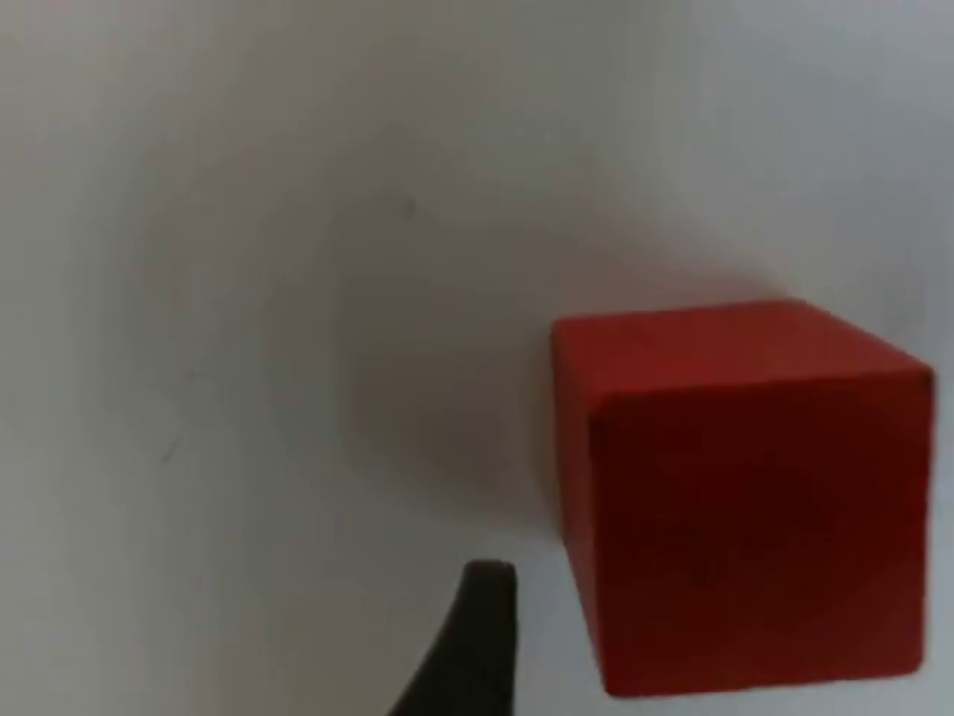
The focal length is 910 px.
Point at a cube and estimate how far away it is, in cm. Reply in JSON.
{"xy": [746, 494], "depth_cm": 13.2}
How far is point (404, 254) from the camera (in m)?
0.174
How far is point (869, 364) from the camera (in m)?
0.132
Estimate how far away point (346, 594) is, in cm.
19.1
